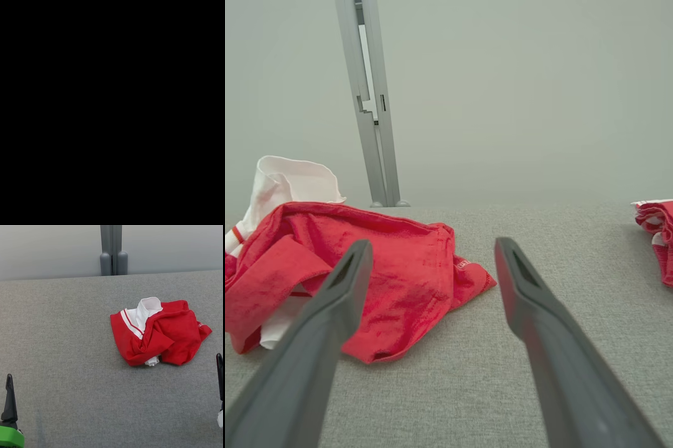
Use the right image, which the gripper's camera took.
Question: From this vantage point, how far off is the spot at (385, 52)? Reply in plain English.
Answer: Roughly 63.4 cm.

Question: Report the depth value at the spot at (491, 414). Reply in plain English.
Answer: About 20.2 cm from the camera.

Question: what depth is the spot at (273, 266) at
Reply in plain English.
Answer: About 19.5 cm.

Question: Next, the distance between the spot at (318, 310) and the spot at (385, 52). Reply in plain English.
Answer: Somewhere around 68.6 cm.

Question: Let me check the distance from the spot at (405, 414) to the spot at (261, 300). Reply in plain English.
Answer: Somewhere around 12.2 cm.

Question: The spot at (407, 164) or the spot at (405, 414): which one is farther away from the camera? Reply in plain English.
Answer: The farther one is the spot at (407, 164).

